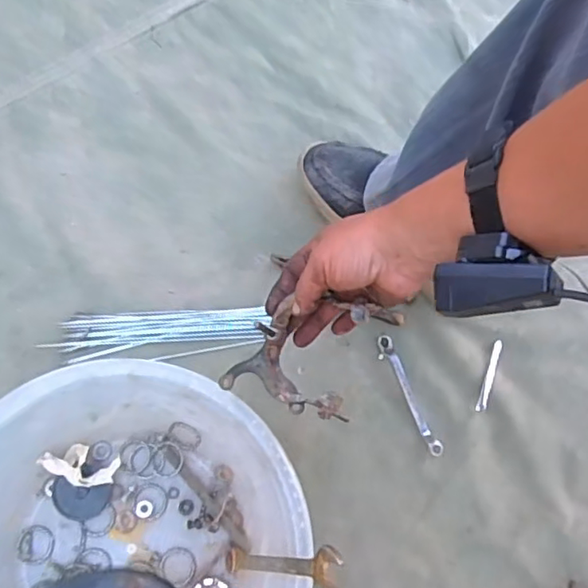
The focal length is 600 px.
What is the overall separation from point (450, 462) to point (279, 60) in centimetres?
53.2

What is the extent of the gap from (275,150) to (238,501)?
414mm

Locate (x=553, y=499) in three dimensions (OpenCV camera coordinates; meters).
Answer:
(0.278, 0.220, 0.643)

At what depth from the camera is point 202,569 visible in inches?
23.97

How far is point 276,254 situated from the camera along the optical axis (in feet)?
2.288

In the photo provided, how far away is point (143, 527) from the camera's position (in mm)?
614

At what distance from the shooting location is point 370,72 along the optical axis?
2.495 feet

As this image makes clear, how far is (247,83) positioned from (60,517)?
55.1cm

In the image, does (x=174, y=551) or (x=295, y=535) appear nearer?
(x=295, y=535)

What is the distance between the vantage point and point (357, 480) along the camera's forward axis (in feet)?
2.139

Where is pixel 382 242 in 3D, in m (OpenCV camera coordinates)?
(0.063, -0.036, 0.424)

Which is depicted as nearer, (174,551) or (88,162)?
(174,551)

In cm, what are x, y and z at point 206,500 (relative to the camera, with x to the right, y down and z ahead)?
(-9.0, 21.4, 62.2)

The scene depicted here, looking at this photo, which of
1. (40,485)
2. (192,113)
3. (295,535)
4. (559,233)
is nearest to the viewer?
(559,233)

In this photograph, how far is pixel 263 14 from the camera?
2.568 ft

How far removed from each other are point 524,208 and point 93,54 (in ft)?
2.030

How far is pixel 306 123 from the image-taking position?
75.1cm

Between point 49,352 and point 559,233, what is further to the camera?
point 49,352

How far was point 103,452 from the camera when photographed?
2.067ft

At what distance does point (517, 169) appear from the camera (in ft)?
1.113

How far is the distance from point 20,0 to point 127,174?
287mm

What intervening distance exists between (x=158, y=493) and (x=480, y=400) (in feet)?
1.183

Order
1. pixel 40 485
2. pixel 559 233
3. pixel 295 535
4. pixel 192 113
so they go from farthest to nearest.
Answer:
pixel 192 113 > pixel 40 485 > pixel 295 535 > pixel 559 233
